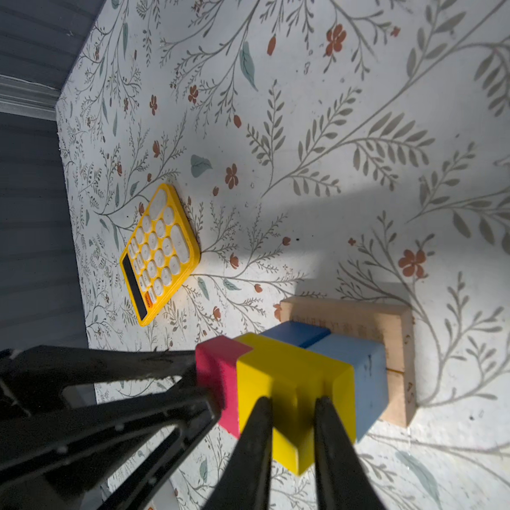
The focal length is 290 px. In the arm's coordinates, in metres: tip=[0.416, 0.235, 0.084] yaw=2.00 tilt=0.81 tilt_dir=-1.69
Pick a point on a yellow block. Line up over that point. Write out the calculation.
Yellow block: pixel (288, 371)
Spot straight below the gripper: (290, 411)
Offset right in the image ≈ -0.006 m
Offset up in the image ≈ 0.009 m
Image right, in the arm's axes = (cos(yaw), sin(yaw)) = (cos(2.00), sin(2.00)) = (-0.416, 0.909)
Image up, in the arm's axes = (-sin(yaw), cos(yaw)) = (-0.909, -0.416)
Move = offset right × image right + offset up × image up = -0.006 × (-0.416, 0.909) + 0.009 × (-0.909, -0.416) = (-0.006, -0.009) m
Target = tip + move = (0.416, 0.235) + (-0.006, -0.009) = (0.410, 0.226) m
Distance to move = √((-0.006)² + (-0.009)²) = 0.011 m
Lined up to begin with (within 0.02 m)? 0.011 < 0.02, so yes
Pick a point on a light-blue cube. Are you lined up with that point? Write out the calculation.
Light-blue cube: pixel (368, 375)
Spot straight below the gripper: (290, 411)
Offset right in the image ≈ 0.008 m
Offset up in the image ≈ -0.002 m
Image right, in the arm's axes = (cos(yaw), sin(yaw)) = (cos(2.00), sin(2.00)) = (-0.416, 0.909)
Image up, in the arm's axes = (-sin(yaw), cos(yaw)) = (-0.909, -0.416)
Move = offset right × image right + offset up × image up = 0.008 × (-0.416, 0.909) + (-0.002) × (-0.909, -0.416) = (-0.002, 0.008) m
Target = tip + move = (0.416, 0.235) + (-0.002, 0.008) = (0.414, 0.243) m
Distance to move = √((-0.002)² + 0.008²) = 0.008 m
Lined up (within 0.02 m)? 0.008 < 0.02, so yes
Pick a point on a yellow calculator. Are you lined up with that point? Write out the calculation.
Yellow calculator: pixel (158, 254)
Spot straight below the gripper: (290, 411)
Offset right in the image ≈ -0.223 m
Offset up in the image ≈ 0.030 m
Image right, in the arm's axes = (cos(yaw), sin(yaw)) = (cos(2.00), sin(2.00)) = (-0.416, 0.909)
Image up, in the arm's axes = (-sin(yaw), cos(yaw)) = (-0.909, -0.416)
Move = offset right × image right + offset up × image up = -0.223 × (-0.416, 0.909) + 0.030 × (-0.909, -0.416) = (0.065, -0.215) m
Target = tip + move = (0.416, 0.235) + (0.065, -0.215) = (0.481, 0.020) m
Distance to move = √(0.065² + (-0.215)²) = 0.225 m
Lined up (within 0.02 m)? 0.225 ≥ 0.02, so no
